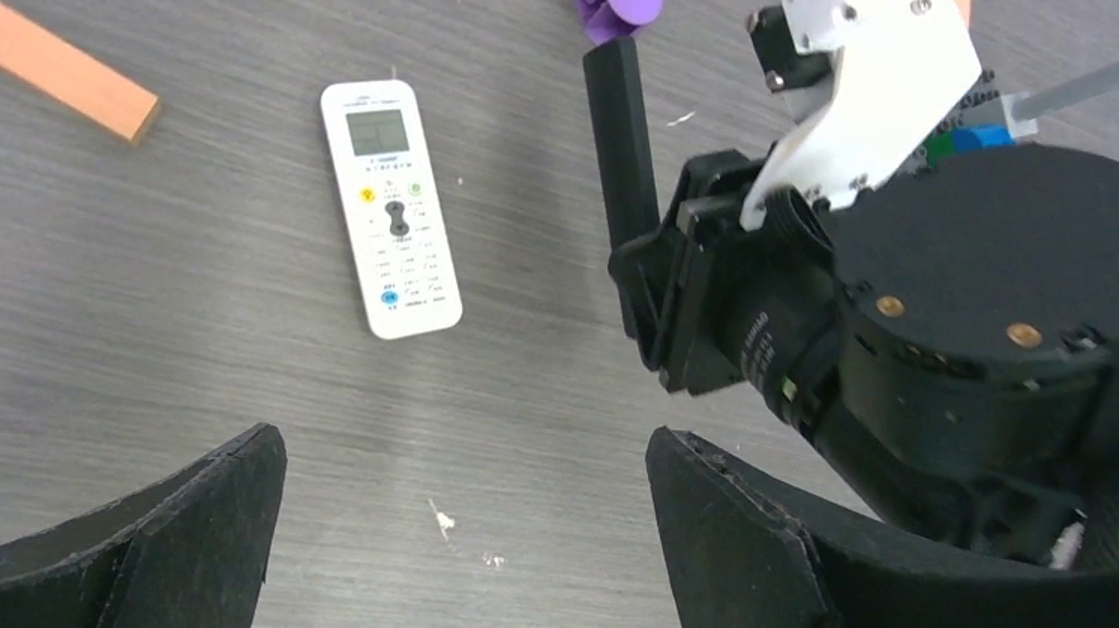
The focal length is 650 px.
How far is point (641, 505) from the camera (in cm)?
38.9
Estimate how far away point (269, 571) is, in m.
0.319
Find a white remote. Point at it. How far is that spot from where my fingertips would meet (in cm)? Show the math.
Where the fingertips would meet: pixel (476, 441), depth ≈ 14.9 cm
White remote: pixel (386, 183), depth ≈ 32.8 cm
Ahead = object depth - fingertip depth = 32.8 - 14.9 = 17.9 cm
Right of the fingertips ≈ -5.0 cm
Down from the fingertips ≈ -10.9 cm
Straight-line distance = √(ahead² + right² + down²) = √(17.9² + (-5.0)² + (-10.9)²) = 21.5 cm
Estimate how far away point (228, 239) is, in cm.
32.3
